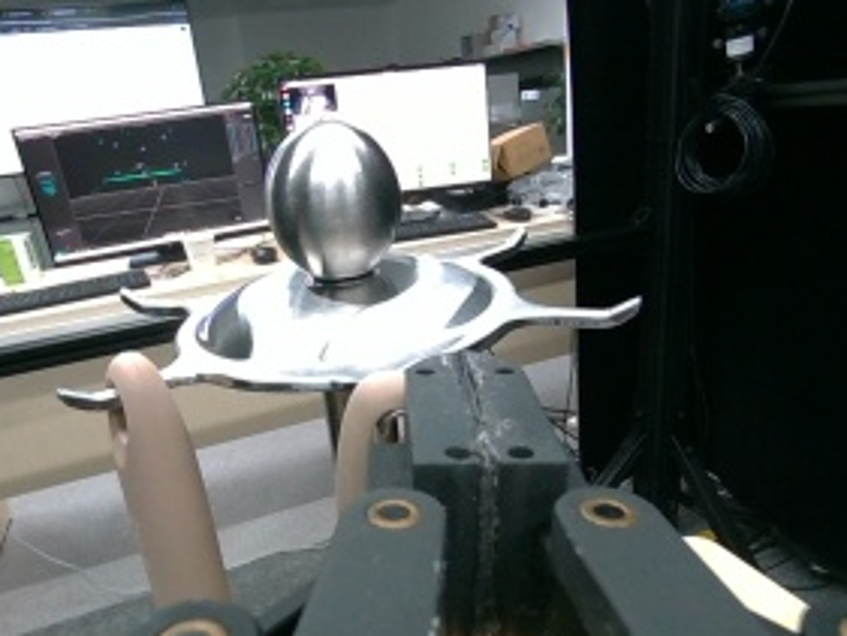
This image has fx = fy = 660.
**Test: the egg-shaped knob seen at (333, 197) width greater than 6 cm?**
No

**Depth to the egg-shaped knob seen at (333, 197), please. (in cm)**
14.2 cm

